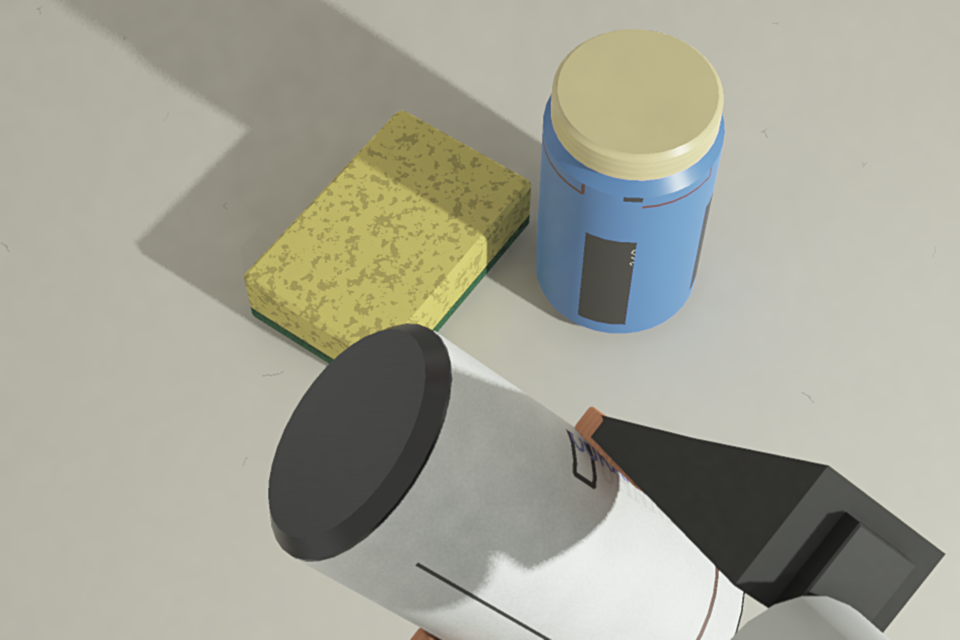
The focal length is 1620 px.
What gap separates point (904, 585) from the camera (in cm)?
35.4

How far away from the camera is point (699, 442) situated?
37.4 cm

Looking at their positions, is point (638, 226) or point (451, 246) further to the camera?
point (451, 246)

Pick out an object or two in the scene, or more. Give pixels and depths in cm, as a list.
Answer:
- jar (627, 179): 59.3 cm

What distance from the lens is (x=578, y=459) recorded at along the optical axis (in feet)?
1.351

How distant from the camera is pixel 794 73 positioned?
76.2 centimetres

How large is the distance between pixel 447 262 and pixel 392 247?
0.024 metres

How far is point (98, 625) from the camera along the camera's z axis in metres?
0.617

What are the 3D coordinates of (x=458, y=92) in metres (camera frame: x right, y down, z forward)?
(-0.010, -0.106, 0.756)

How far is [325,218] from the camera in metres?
0.681

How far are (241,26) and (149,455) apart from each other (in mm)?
231

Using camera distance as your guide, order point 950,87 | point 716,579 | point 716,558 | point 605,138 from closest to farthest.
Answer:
point 716,558 → point 716,579 → point 605,138 → point 950,87

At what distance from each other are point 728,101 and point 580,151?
0.183m

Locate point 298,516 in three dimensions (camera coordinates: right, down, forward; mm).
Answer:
(-44, 48, 397)

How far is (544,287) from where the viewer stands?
2.247 ft

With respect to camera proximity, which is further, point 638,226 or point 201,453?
point 201,453

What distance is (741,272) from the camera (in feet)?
2.304

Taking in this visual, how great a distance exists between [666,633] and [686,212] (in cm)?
23.1
